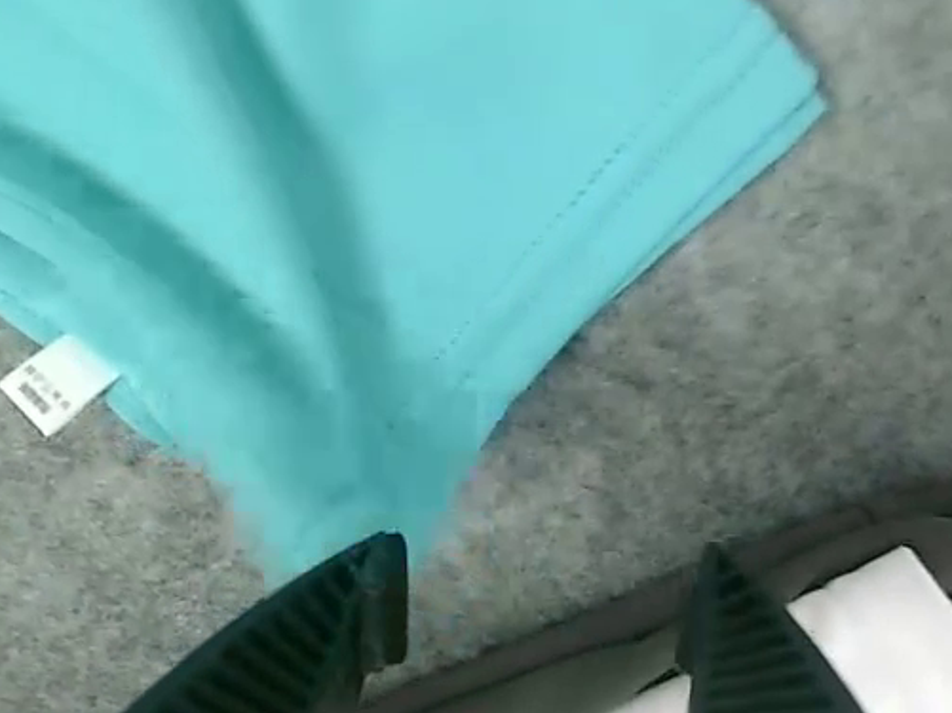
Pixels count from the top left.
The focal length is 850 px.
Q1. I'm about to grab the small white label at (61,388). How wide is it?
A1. 1.5 cm.

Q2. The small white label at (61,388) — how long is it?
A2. 2.1 cm.

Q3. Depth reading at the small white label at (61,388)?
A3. 18.3 cm.

